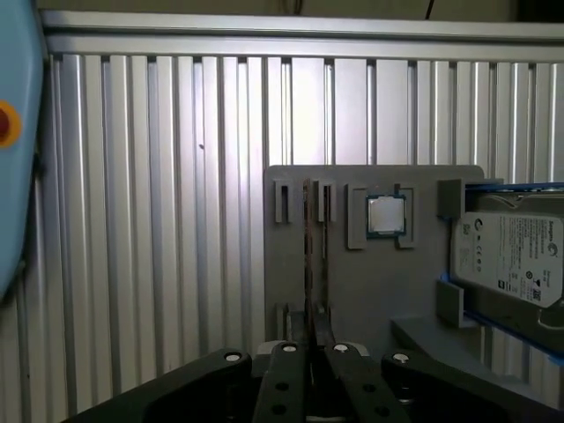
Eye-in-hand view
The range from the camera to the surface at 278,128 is 0.32 m.
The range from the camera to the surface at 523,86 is 0.33 m.
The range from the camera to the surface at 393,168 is 0.32 m.
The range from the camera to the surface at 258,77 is 0.31 m.
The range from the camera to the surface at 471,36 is 0.32 m.
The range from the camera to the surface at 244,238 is 0.32 m.
